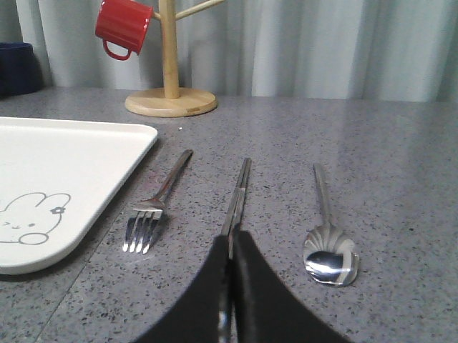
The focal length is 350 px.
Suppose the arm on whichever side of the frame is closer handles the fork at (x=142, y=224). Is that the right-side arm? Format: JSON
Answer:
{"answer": "no"}
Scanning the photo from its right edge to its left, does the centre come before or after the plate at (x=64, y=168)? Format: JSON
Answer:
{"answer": "before"}
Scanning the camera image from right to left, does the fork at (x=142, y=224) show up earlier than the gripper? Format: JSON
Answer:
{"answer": "no"}
